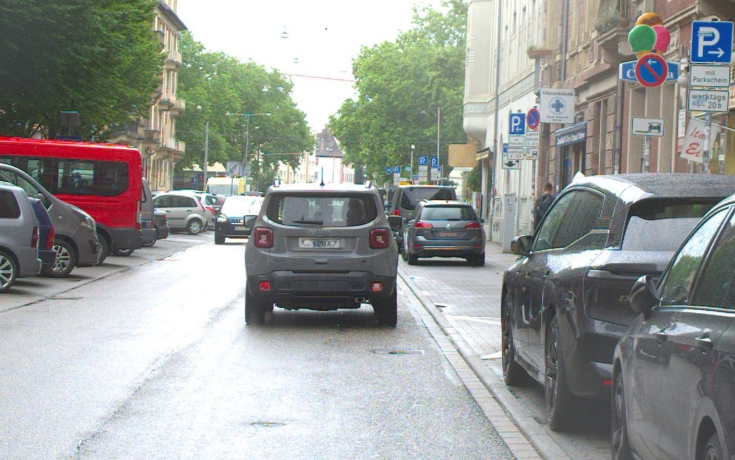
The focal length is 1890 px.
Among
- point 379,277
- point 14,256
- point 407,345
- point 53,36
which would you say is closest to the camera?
point 407,345

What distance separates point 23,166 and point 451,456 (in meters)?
22.5

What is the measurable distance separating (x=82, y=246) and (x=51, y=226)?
521 centimetres

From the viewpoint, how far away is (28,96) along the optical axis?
4481cm

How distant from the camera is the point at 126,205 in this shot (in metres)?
38.4

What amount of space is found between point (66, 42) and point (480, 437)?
3368 centimetres

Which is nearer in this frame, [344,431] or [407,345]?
[344,431]

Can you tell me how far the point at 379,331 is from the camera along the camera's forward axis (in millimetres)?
20768

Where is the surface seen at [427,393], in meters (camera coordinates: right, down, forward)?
(0.47, 1.25, 14.57)

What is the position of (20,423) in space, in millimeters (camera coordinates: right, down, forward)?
(-2289, 1267, 12402)

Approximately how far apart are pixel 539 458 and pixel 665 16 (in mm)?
19250

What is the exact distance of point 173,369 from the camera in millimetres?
16079

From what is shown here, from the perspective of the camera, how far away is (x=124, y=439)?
37.9 feet

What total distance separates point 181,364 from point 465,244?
25360 mm

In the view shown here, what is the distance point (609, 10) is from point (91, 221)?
1436cm

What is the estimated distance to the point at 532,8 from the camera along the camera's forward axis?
60618mm

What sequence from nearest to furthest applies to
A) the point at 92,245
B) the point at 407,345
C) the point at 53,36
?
the point at 407,345, the point at 92,245, the point at 53,36

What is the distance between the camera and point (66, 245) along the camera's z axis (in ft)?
99.0

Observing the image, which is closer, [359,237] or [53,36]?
[359,237]

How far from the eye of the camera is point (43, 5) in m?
40.8

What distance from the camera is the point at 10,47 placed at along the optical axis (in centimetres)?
4200

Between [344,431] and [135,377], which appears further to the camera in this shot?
[135,377]

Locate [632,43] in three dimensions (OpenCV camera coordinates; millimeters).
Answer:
(4990, -3478, 35529)
